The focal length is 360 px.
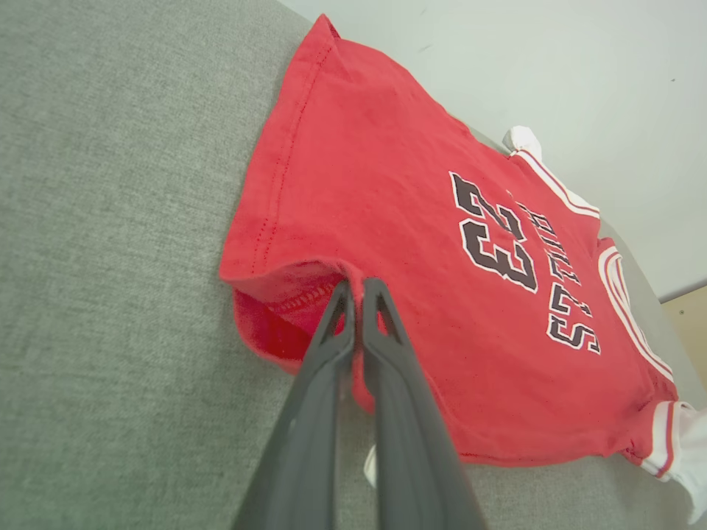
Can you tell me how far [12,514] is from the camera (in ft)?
0.28

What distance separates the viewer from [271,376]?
135 millimetres

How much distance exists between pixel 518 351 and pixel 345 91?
8.42 inches

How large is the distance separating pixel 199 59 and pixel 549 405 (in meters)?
0.30

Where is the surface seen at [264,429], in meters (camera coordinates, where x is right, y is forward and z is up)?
(-0.033, 0.126, -0.060)

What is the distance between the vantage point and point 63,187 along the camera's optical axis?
12.5 cm

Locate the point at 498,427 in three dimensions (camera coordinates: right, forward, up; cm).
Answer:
(8.2, 19.4, -9.2)

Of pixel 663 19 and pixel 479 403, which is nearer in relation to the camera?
pixel 479 403

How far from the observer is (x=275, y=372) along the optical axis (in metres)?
0.14

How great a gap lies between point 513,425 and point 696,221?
1.06 meters

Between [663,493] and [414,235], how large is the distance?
305 mm

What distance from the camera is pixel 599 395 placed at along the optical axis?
0.868ft

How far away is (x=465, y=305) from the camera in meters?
0.22

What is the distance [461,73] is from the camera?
557mm

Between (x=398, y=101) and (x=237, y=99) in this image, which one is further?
(x=398, y=101)

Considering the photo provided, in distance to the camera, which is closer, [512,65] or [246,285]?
[246,285]

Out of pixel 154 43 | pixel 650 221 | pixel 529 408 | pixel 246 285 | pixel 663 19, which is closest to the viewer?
pixel 246 285

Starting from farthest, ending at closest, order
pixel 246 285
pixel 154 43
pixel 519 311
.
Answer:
pixel 519 311, pixel 154 43, pixel 246 285

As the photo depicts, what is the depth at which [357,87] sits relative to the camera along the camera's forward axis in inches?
10.22

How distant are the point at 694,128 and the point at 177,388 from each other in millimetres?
952

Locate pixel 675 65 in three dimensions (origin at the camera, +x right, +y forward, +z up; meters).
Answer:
(0.529, 0.560, 0.330)

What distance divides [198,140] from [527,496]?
253 millimetres

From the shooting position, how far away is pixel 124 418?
106mm
